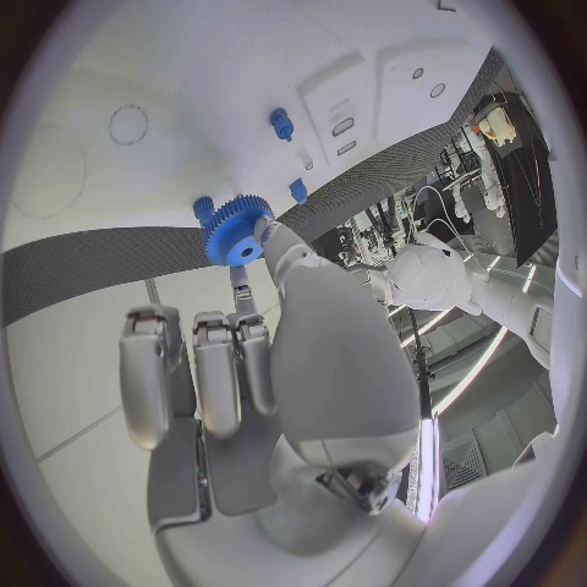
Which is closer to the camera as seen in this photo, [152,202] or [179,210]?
[152,202]

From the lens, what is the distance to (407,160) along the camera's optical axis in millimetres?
257

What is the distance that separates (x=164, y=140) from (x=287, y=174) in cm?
13.8

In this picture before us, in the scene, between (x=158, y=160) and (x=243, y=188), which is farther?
(x=243, y=188)

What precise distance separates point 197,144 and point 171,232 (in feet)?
0.380

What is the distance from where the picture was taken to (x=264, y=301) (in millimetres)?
1223

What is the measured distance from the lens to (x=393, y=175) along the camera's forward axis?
313 mm

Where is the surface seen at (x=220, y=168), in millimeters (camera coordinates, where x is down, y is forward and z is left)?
(-87, 121, 58)

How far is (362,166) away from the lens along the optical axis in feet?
0.764

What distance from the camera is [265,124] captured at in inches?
3.98

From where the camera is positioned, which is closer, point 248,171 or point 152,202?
point 152,202

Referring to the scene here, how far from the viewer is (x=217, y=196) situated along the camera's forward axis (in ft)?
0.500

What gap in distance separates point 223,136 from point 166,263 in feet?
0.659

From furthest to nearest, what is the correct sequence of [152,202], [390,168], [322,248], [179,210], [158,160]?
[322,248] → [390,168] → [179,210] → [152,202] → [158,160]

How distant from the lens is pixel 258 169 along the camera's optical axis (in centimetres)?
14.8

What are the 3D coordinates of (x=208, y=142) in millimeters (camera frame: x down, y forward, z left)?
(-87, 92, 57)

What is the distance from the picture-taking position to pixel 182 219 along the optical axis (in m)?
0.152

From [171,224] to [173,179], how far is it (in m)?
0.058

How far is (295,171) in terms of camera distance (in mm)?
178

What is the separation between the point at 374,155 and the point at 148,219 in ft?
1.022

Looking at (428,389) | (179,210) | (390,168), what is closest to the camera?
(179,210)

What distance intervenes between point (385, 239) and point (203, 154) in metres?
0.756

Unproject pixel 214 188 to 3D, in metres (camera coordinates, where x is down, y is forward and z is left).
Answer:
(-0.082, 0.140, 0.071)
